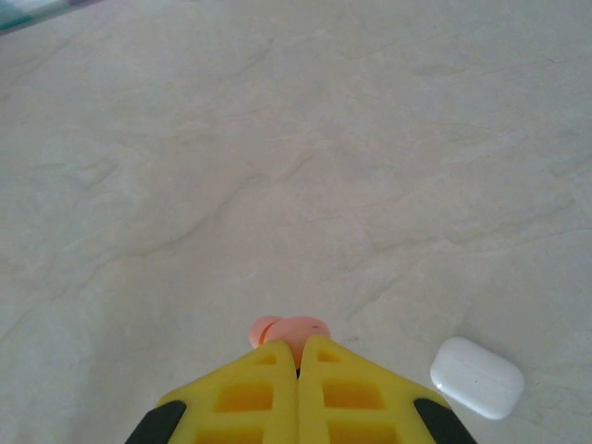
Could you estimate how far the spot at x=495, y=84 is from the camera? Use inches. I'd estimate 11.9 in.
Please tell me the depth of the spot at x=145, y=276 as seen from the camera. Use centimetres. That's 41.6 cm.
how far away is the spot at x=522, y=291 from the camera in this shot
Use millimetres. Looks like 279 mm.
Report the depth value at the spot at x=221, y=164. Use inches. 15.5 in from the camera.
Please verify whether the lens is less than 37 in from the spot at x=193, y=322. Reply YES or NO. YES
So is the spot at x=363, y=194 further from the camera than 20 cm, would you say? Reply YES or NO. YES
